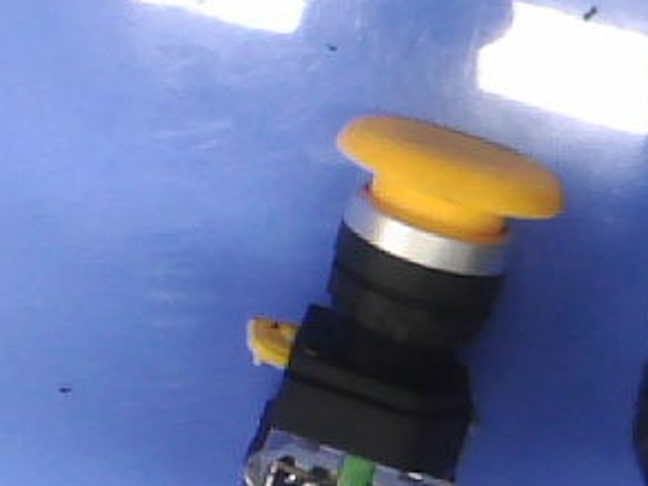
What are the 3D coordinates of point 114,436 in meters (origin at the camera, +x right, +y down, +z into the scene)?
(-0.042, 0.038, 0.219)

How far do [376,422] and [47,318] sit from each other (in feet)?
0.23

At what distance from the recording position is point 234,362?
0.697 feet

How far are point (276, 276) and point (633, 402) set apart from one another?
2.73 inches

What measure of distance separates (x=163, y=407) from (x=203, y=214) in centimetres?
4.0

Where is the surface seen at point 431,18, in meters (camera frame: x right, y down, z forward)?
(0.019, -0.040, 0.193)

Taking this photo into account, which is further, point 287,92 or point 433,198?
point 287,92

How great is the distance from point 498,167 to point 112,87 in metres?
0.07

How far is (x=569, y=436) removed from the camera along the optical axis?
209 millimetres

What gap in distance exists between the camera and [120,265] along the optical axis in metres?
0.21

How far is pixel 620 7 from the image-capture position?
0.19 meters

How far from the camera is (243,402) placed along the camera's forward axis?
0.703 ft

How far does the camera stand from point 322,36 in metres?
0.20

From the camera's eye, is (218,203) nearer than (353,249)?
No

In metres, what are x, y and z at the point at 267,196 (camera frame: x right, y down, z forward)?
(-0.011, -0.009, 0.204)

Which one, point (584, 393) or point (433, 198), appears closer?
point (433, 198)

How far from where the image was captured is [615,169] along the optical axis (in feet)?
0.64

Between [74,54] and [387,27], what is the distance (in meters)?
0.06

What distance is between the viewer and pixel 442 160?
0.17 meters

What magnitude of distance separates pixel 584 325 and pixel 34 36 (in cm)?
11.5

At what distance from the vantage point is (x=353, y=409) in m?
0.18
